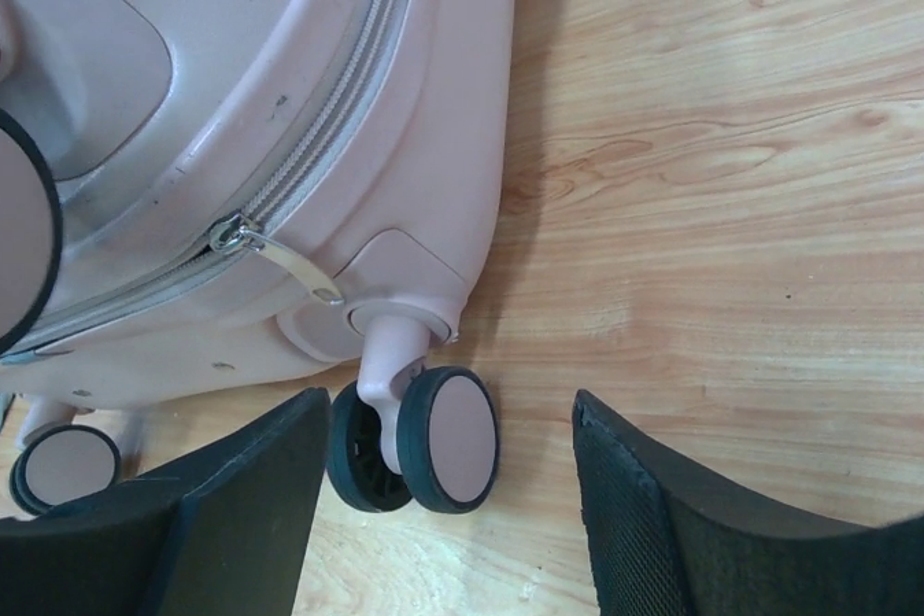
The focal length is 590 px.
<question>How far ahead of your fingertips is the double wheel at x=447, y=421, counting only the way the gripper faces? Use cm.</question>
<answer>2.9</answer>
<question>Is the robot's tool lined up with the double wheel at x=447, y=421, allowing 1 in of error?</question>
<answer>no</answer>
